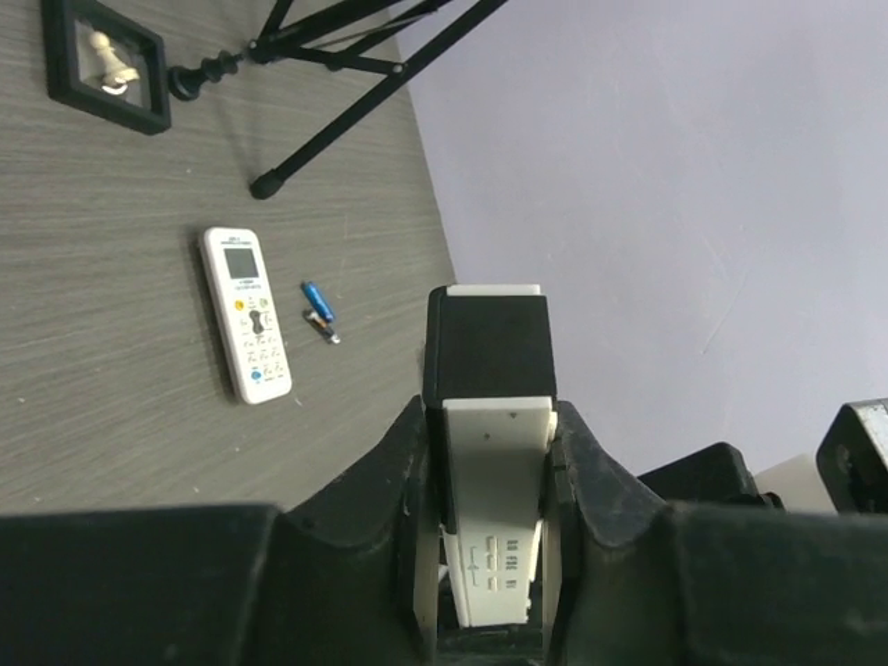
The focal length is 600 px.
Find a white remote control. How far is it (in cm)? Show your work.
Pixel: (232, 253)
Edges: (226, 227), (267, 400)
Size in the image = √((267 - 226)² + (400 - 227)²) = 178 px
True size ≈ 13.2 cm
Depth = focal length × true size / size in the image = 600 × 13.2 / 178 = 44.5 cm
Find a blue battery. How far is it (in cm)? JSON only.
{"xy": [314, 294], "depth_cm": 54.6}
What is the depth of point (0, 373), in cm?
30.9
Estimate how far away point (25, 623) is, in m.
0.030
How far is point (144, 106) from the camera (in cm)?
41.0
